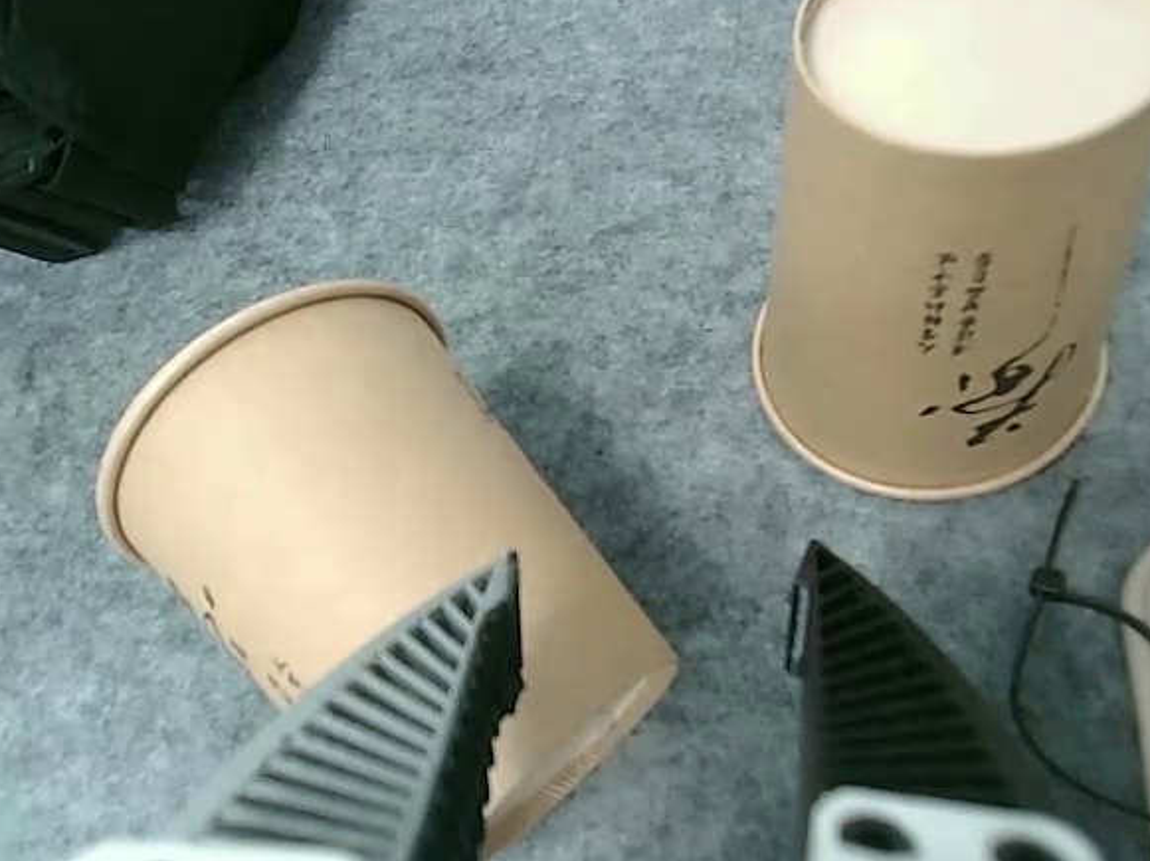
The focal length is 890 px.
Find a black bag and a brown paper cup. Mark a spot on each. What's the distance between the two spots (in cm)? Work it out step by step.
Black bag: pixel (117, 44), depth ≈ 27.3 cm
Brown paper cup: pixel (307, 470), depth ≈ 15.5 cm
Difference across the image ≈ 15.7 cm
Depth difference = 27.3 − 15.5 = 11.8 cm
Total distance = √(difference across the image² + depth difference²) = √(15.7² + 11.8²) = 19.6 cm
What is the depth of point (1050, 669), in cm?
18.0
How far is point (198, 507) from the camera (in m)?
0.157
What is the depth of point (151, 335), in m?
0.270
